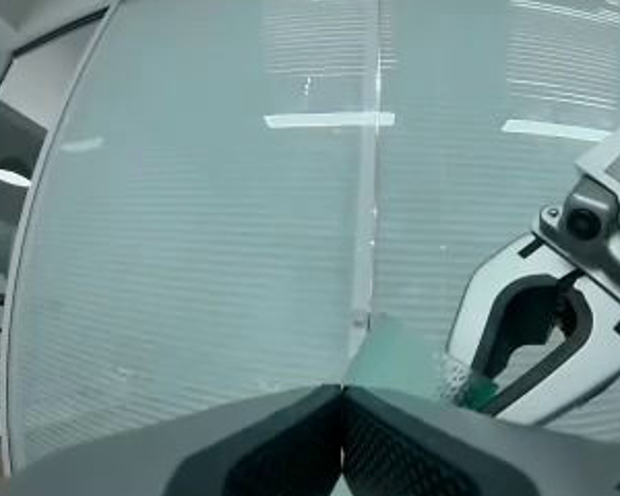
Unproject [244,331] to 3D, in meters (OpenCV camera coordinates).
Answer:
(-0.136, 0.173, 0.635)

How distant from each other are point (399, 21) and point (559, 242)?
865 mm

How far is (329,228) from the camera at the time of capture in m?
0.643

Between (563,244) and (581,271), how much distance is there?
1.7 cm

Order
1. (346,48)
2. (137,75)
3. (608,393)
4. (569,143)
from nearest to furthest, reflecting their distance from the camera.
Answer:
(608,393) → (569,143) → (346,48) → (137,75)

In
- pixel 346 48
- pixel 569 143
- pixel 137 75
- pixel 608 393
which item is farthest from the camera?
pixel 137 75

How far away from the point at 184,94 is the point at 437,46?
2.304 feet

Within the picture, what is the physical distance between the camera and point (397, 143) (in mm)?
652

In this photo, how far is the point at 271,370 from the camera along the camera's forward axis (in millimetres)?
607

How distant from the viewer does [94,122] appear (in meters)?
0.876

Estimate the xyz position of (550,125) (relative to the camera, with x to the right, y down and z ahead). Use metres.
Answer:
(0.566, -0.293, 0.586)

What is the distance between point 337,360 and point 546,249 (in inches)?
19.52

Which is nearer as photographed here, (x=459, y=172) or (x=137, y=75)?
(x=459, y=172)

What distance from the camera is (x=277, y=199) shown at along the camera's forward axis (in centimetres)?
68.1

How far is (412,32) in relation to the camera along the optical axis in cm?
70.9

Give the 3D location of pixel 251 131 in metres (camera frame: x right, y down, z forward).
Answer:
(-0.147, -0.285, 0.735)

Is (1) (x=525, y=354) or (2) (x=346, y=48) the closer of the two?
(1) (x=525, y=354)

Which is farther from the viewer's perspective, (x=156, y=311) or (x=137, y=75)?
(x=137, y=75)

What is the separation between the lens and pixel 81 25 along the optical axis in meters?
1.121

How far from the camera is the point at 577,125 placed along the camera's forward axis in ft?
1.869

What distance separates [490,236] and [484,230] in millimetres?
18

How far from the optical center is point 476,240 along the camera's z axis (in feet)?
1.891

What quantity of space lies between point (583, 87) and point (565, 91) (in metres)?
0.069
